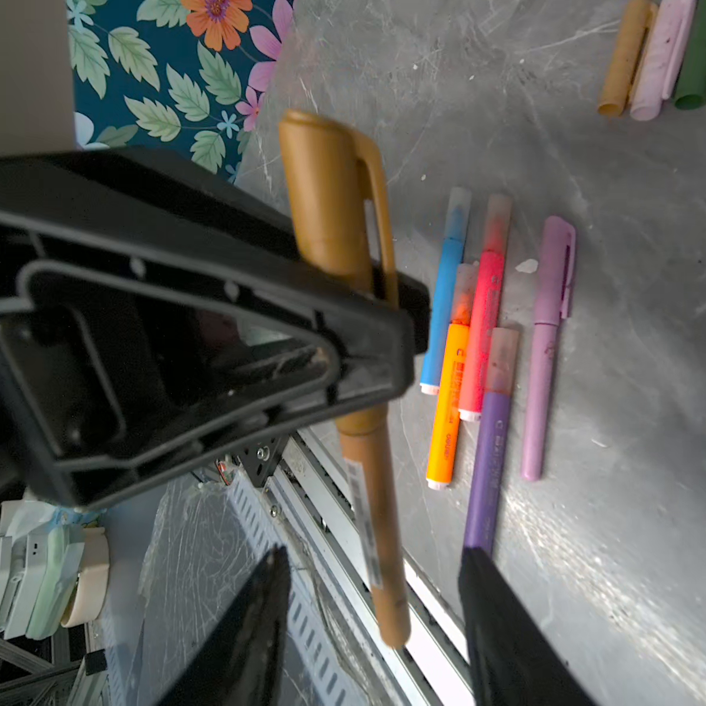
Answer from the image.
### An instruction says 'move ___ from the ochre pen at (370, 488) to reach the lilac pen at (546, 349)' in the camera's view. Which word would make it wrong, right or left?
left

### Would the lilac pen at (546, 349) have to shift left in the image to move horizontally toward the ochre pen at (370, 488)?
yes

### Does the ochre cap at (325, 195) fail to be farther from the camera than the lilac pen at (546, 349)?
yes

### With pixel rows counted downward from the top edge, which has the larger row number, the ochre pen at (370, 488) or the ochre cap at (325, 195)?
the ochre pen

